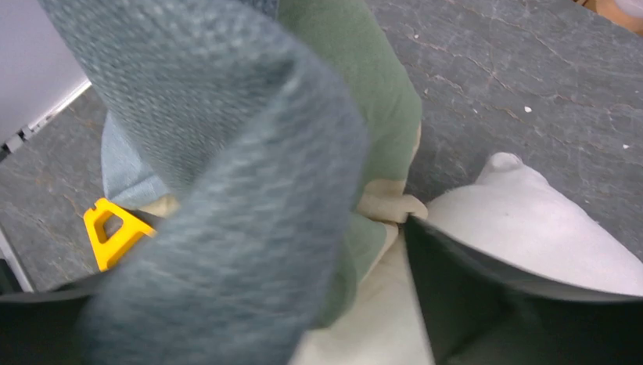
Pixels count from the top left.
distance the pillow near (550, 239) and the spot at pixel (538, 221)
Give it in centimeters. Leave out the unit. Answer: 1.4
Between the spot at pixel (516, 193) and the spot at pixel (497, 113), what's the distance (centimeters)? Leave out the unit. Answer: 17.2
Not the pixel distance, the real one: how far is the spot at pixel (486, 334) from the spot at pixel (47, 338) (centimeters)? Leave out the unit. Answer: 8.6
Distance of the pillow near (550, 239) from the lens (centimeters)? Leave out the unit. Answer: 20.8
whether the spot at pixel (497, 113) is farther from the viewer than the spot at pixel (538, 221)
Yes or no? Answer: Yes.
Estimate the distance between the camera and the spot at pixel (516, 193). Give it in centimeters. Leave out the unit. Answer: 24.2
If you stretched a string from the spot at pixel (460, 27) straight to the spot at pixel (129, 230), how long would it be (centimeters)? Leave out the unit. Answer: 46.9
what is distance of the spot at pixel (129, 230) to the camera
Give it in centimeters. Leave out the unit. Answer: 39.0
